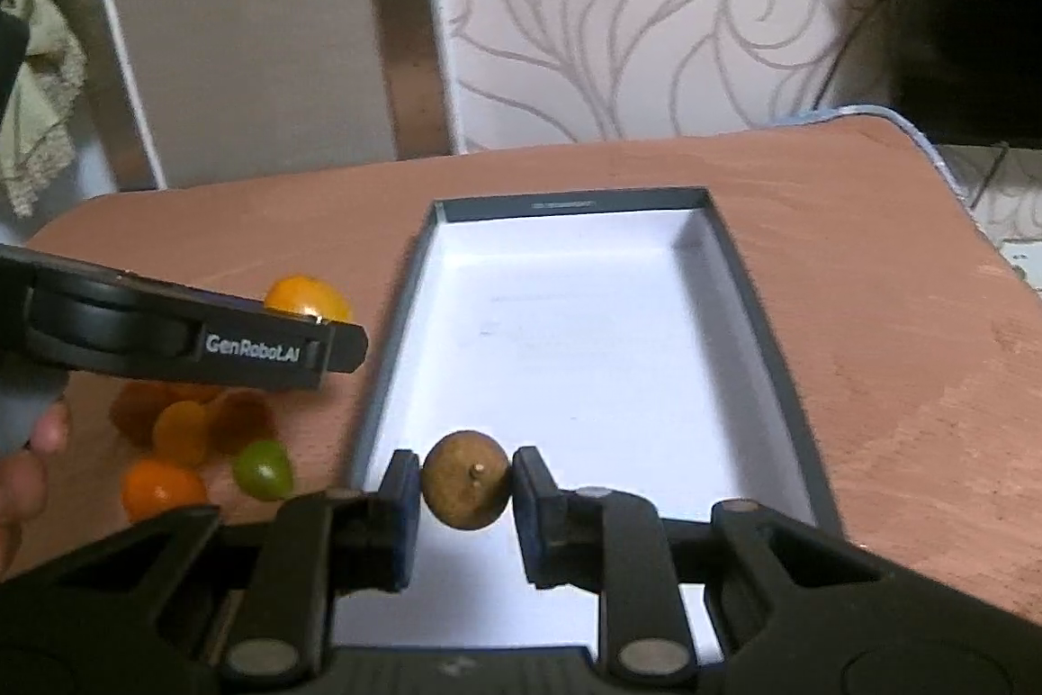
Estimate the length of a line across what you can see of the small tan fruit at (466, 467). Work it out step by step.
Actual size ≈ 2.1 cm
Endpoints: (466, 430), (466, 529)
Size in pixels = 529 − 430 = 99 px
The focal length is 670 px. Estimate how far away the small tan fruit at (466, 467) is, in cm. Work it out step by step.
Depth = focal length × actual size ÷ size in pixels = 670 × 2.1 ÷ 99 = 14.2 cm
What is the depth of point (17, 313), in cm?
12.3
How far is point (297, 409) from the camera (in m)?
0.337
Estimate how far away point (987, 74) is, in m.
0.499
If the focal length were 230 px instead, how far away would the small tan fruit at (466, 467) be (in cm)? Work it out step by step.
Depth = focal length × actual size ÷ size in pixels = 230 × 2.1 ÷ 99 = 4.9 cm
